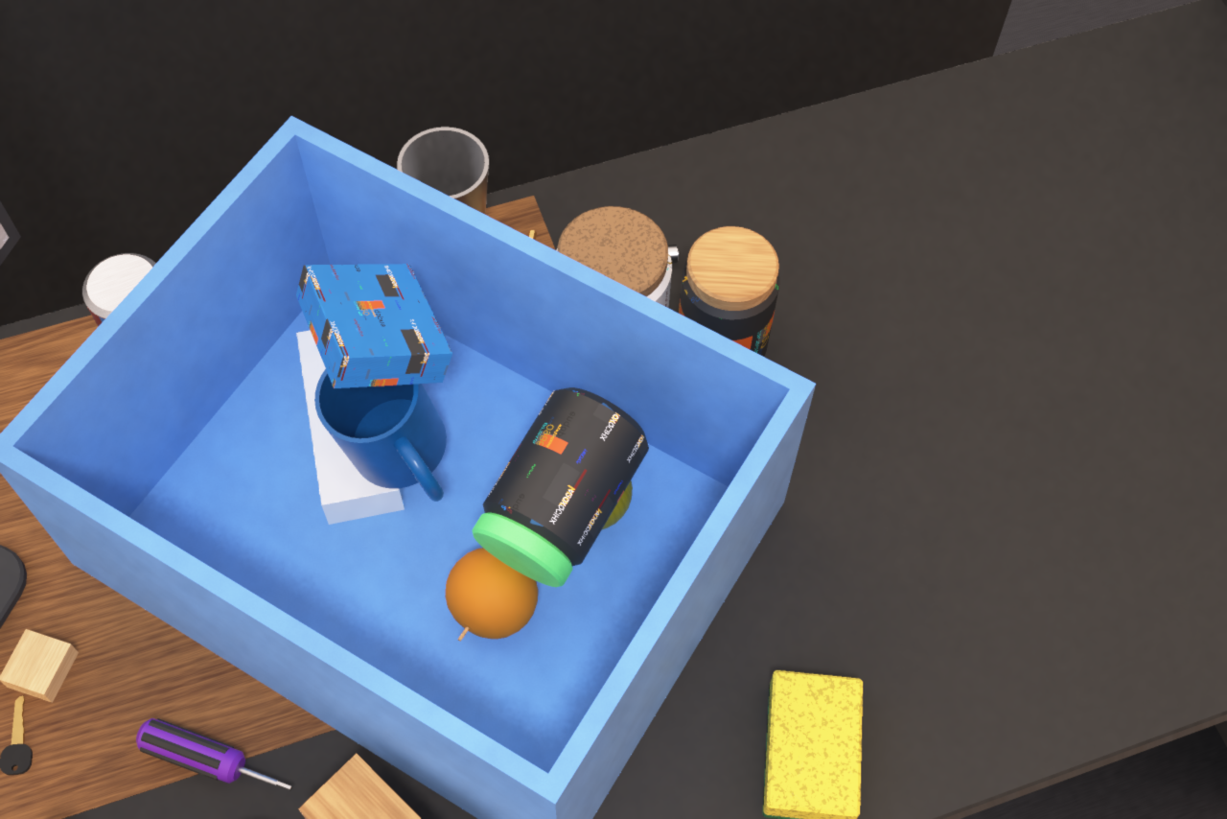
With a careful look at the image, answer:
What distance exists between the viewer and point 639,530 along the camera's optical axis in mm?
1037

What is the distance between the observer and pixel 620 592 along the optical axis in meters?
1.015

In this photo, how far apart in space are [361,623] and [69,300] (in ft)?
2.422

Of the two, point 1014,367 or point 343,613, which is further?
point 1014,367

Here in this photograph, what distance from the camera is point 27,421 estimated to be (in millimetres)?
884

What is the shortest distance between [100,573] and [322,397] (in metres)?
0.199

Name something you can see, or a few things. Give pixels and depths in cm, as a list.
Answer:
- sponge (813, 747): 93.9 cm
- mug (393, 446): 94.8 cm

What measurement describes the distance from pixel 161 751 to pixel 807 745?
0.413 m

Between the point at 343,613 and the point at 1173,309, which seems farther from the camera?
the point at 1173,309

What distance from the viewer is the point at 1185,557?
1037mm

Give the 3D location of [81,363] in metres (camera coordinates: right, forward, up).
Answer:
(-0.326, 0.904, 0.028)

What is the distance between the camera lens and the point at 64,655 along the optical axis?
973mm

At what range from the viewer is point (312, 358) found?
1.063 m

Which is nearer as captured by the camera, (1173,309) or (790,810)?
(790,810)

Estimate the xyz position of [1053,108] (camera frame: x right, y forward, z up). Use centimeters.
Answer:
(36.7, 123.2, 25.1)

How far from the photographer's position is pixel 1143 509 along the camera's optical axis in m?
1.054

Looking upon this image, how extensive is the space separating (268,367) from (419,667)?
0.264 m

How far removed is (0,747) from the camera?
960mm
